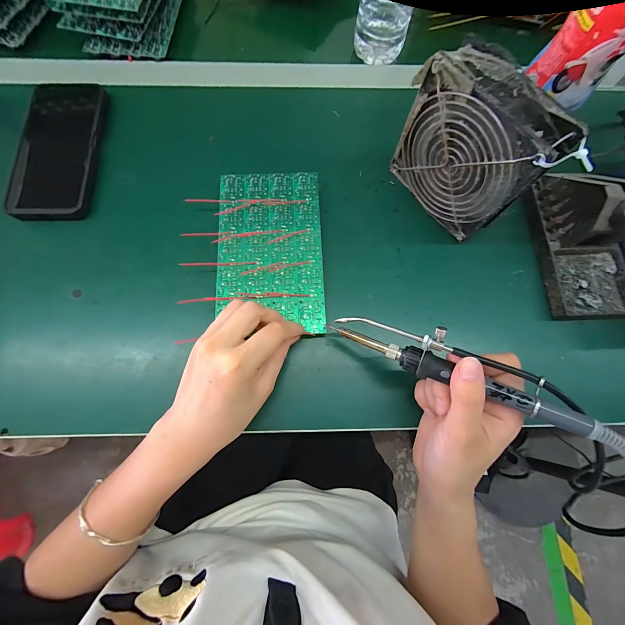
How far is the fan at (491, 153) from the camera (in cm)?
26.5
